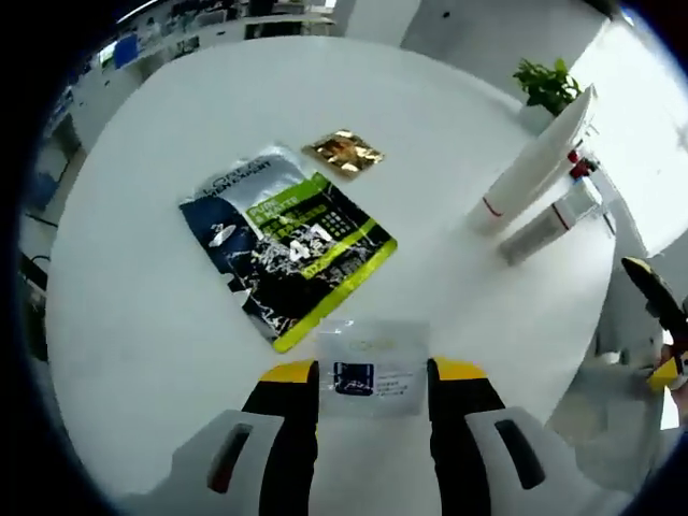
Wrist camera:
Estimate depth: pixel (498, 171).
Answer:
~11.5 in
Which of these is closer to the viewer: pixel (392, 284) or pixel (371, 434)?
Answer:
Pixel (371, 434)
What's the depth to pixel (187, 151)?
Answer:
~6.3 in
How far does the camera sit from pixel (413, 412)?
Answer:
~4.9 in
